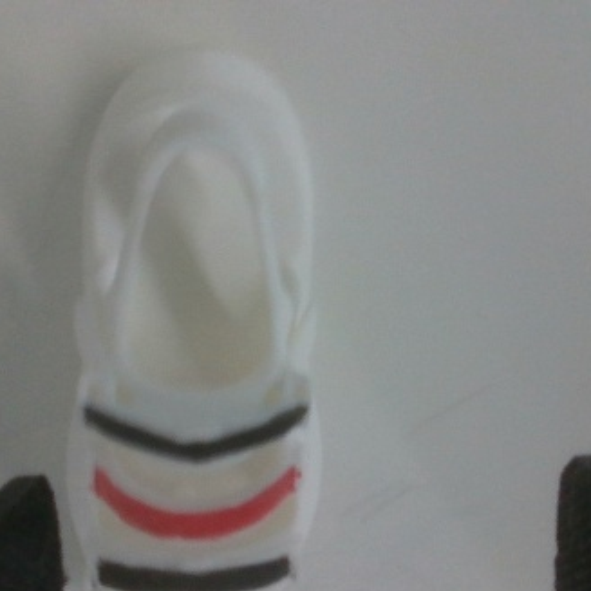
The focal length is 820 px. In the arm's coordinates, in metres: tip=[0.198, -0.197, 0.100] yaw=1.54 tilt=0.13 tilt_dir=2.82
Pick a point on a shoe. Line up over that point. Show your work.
Shoe: pixel (194, 344)
Where the gripper would land: (296, 416)
Offset right in the image ≈ -0.022 m
Offset up in the image ≈ 0.012 m
Image right, in the arm's axes = (cos(yaw), sin(yaw)) = (cos(1.54), sin(1.54)) = (0.031, 1.000)
Image up, in the arm's axes = (-sin(yaw), cos(yaw)) = (-1.000, 0.031)
Move = offset right × image right + offset up × image up = -0.022 × (0.031, 1.000) + 0.012 × (-1.000, 0.031) = (-0.013, -0.022) m
New position = tip + move = (0.198, -0.197) + (-0.013, -0.022) = (0.185, -0.219) m
Length of the move = √((-0.013)² + (-0.022)²) = 0.026 m
Lined up before the move (within 0.02 m)? 0.026 ≥ 0.02, so no
